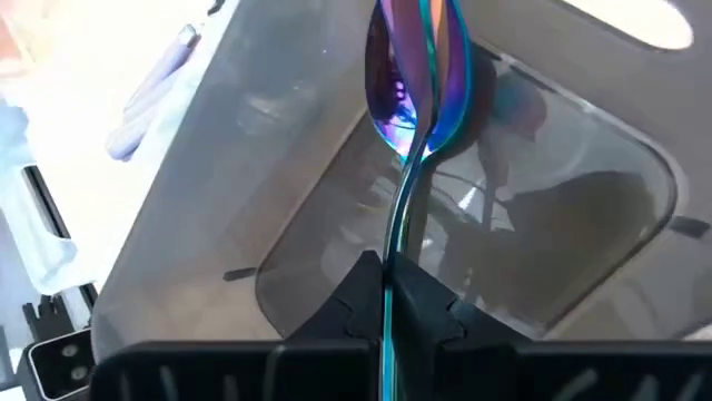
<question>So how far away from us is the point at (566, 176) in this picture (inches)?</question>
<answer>~5.3 in</answer>
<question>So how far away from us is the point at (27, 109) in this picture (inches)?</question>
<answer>~13.8 in</answer>
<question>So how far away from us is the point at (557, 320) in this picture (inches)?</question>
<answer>~5.4 in</answer>
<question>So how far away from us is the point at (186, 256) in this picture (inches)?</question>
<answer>~6.7 in</answer>
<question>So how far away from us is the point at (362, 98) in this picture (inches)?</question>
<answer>~6.8 in</answer>
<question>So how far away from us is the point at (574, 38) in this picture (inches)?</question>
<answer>~5.3 in</answer>
